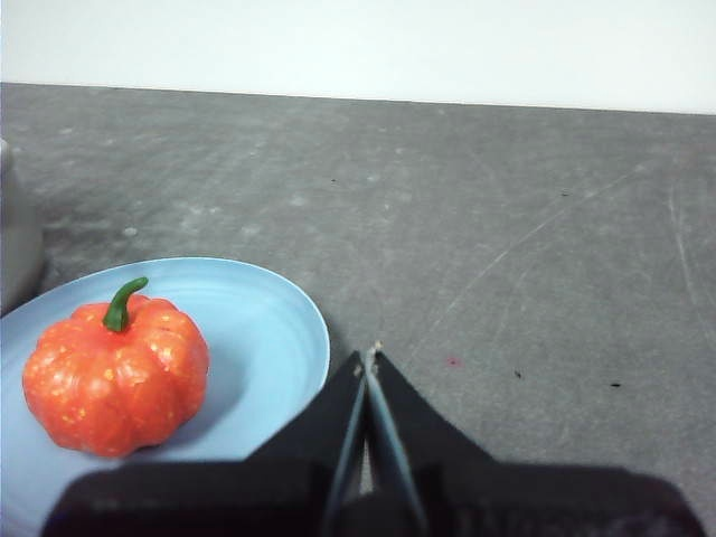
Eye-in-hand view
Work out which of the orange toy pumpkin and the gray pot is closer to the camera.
orange toy pumpkin
